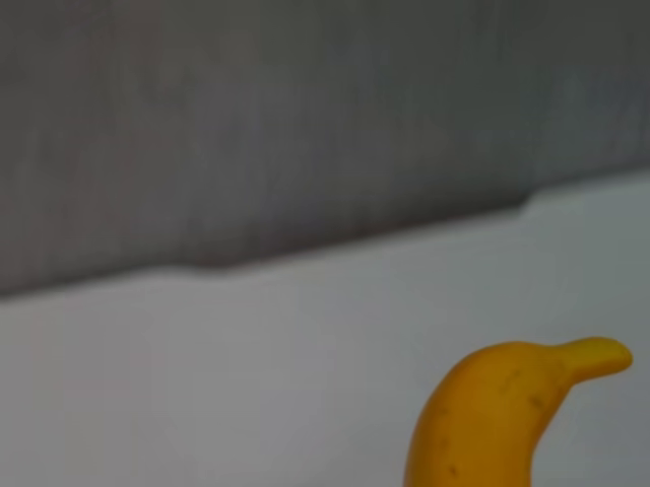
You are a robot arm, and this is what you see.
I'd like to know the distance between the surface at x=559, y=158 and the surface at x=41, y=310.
about 507 millimetres

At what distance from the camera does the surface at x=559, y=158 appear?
about 644 millimetres

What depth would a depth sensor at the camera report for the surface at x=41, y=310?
about 440 millimetres

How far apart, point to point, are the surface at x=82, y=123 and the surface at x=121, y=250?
about 105 millimetres

